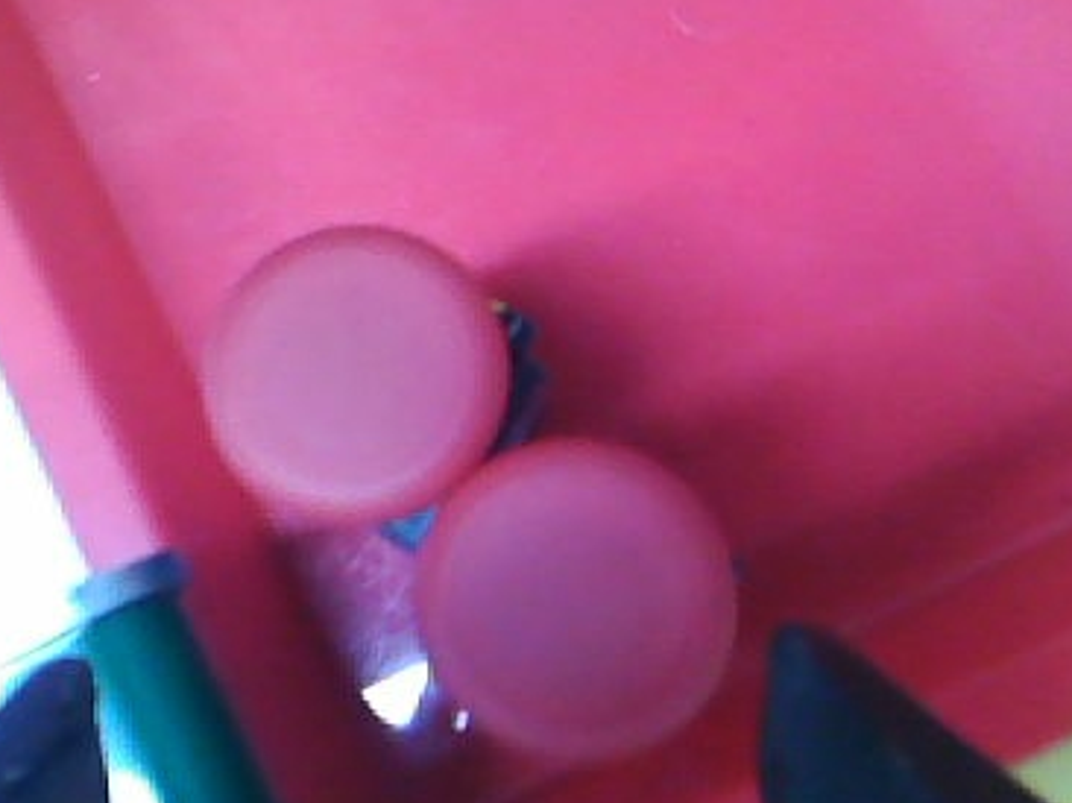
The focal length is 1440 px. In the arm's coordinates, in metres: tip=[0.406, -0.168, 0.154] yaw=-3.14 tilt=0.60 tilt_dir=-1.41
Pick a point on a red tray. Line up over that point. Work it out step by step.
Red tray: at (874, 60)
Spot straight below the gripper: (502, 740)
Offset right in the picture ≈ 0.063 m
Offset up in the picture ≈ 0.112 m
Picture right, in the arm's axes = (cos(yaw), sin(yaw)) = (cos(-3.14), sin(-3.14)) = (-1.000, -0.002)
Picture up, in the arm's axes = (-sin(yaw), cos(yaw)) = (0.002, -1.000)
Move = offset right × picture right + offset up × picture up = 0.063 × (-1.000, -0.002) + 0.112 × (0.002, -1.000) = (-0.063, -0.112) m
New position = tip + move = (0.406, -0.168) + (-0.063, -0.112) = (0.343, -0.280) m
Length of the move = √((-0.063)² + (-0.112)²) = 0.129 m
Lined up before the move (within 0.02 m)? 0.129 ≥ 0.02, so no
